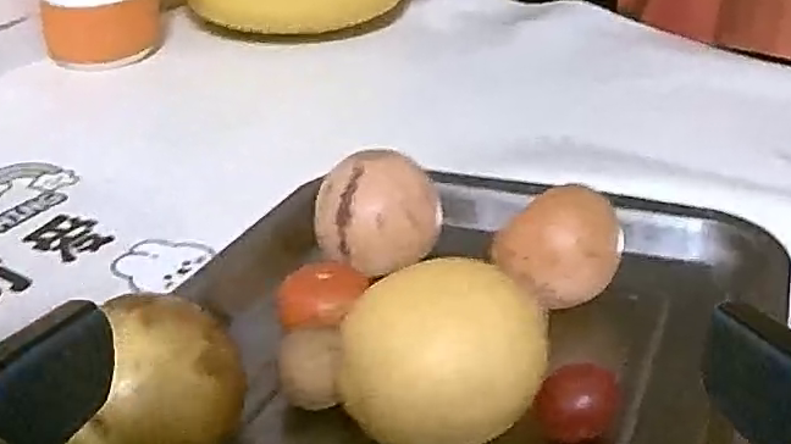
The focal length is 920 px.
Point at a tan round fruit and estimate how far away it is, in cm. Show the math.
Pixel: (441, 342)
Edges: (342, 356), (547, 356)
Apparent size = 547 - 342 = 205 px
Real size ≈ 5.7 cm
Distance from the camera = focal length · real size / apparent size = 920 · 5.7 / 205 = 25.6 cm
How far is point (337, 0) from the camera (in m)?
0.597
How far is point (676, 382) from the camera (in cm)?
27.8
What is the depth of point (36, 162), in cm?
44.1
